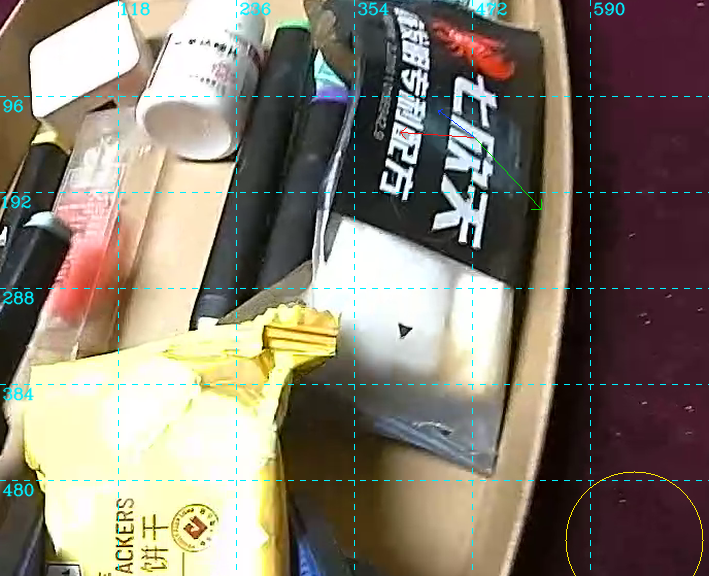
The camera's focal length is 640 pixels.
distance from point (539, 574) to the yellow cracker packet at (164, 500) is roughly 3.8 inches
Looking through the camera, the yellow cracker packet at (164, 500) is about 3.7 inches away.
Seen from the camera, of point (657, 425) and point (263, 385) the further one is point (657, 425).
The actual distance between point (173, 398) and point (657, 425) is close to 4.8 inches.
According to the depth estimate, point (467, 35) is 6.3 inches from the camera.
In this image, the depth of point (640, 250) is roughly 6.7 inches.
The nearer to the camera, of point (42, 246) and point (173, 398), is point (173, 398).
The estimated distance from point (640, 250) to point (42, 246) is 6.5 inches.
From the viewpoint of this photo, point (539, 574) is 5.5 inches away.
